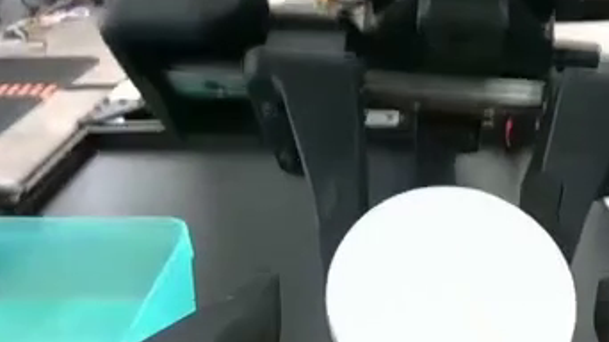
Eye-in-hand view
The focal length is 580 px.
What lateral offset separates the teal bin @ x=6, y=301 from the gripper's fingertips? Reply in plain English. The sideways correction needed to align the end effector with the teal bin @ x=6, y=301 is 11.2 inches left.
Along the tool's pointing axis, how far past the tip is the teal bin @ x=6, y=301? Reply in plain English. The forward distance from the fingertips along the gripper's pointing direction to the teal bin @ x=6, y=301 is 10.2 inches.
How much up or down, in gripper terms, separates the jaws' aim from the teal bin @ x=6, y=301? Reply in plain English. On the wrist cam picture, the teal bin @ x=6, y=301 is away from where the fingers aim, vertically, by 6.0 inches down.
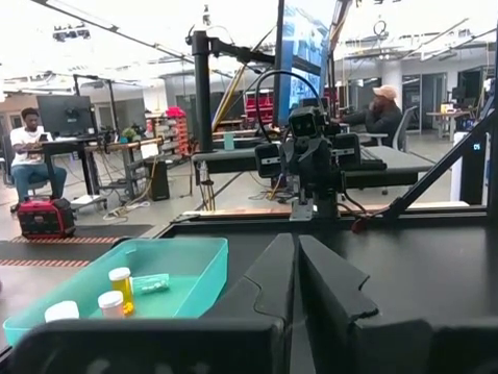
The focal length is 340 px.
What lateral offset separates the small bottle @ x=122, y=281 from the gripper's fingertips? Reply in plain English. The sideways correction needed to align the end effector with the small bottle @ x=122, y=281 is 7.9 inches left.
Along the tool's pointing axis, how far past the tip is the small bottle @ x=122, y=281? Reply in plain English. The forward distance from the fingertips along the gripper's pointing direction to the small bottle @ x=122, y=281 is 10.9 inches.
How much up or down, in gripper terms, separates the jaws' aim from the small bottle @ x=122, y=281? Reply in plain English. On the wrist cam picture, the small bottle @ x=122, y=281 is away from where the fingers aim, vertically, by 8.3 inches down.
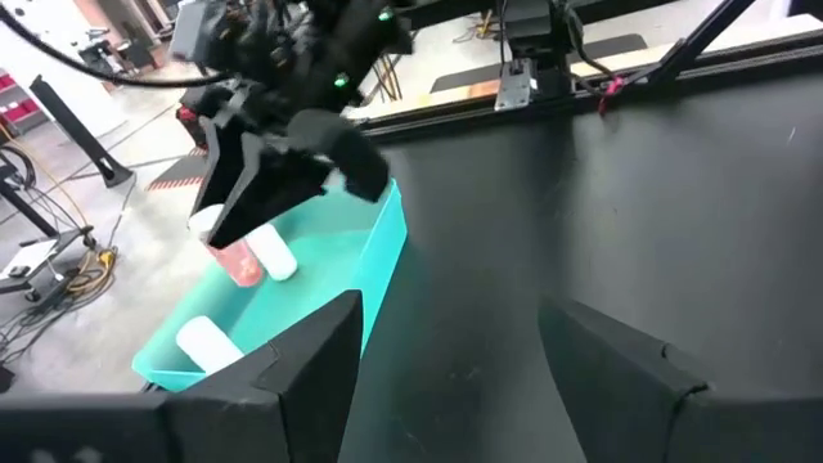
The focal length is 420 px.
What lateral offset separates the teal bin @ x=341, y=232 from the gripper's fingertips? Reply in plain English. The sideways correction needed to align the end effector with the teal bin is 4.1 inches left.
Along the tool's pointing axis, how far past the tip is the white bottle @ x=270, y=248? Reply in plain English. The forward distance from the fingertips along the gripper's pointing direction to the white bottle @ x=270, y=248 is 13.2 inches.
